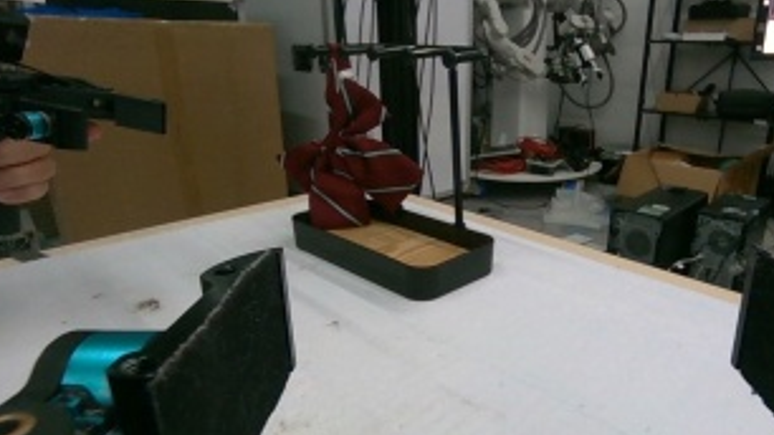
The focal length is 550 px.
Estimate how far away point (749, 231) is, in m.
1.65
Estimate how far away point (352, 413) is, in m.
0.31
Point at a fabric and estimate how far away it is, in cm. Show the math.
Pixel: (350, 170)
Edge pixels: (288, 173), (384, 117)
Size in pixels = sqrt((384 - 288)^2 + (173 - 117)^2) = 111 px
Actual size: about 11.6 cm
Distance = focal length * actual size / size in pixels = 550 * 11.6 / 111 = 57.5 cm
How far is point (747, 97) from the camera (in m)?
2.61
